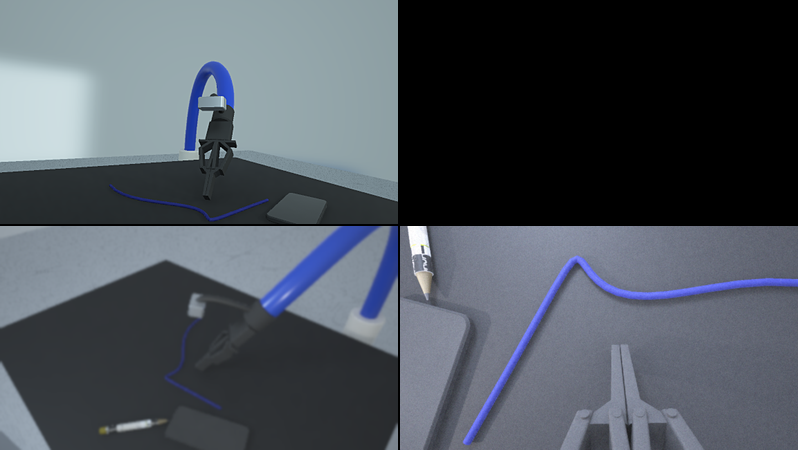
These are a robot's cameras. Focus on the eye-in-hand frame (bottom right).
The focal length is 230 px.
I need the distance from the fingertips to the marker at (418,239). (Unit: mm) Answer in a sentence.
The marker at (418,239) is located 185 mm from the end effector's fingertips.

